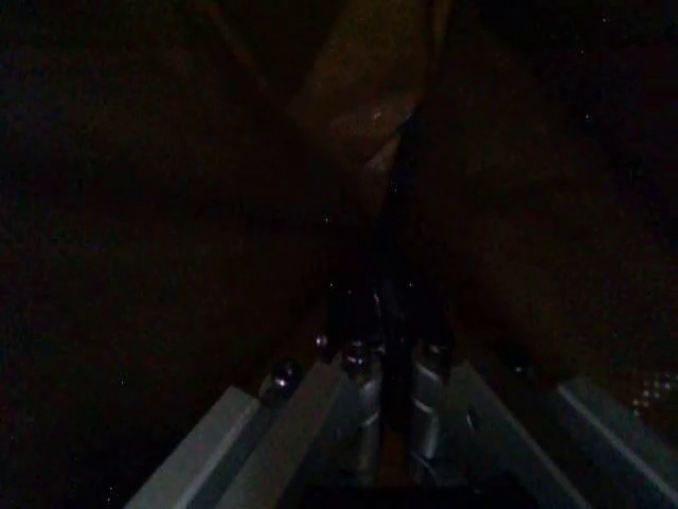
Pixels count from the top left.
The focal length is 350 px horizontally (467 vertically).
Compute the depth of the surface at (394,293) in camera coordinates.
That's 109 mm.
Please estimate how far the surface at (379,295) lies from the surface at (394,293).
It's about 5 mm.
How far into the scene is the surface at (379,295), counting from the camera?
110 mm, roughly.
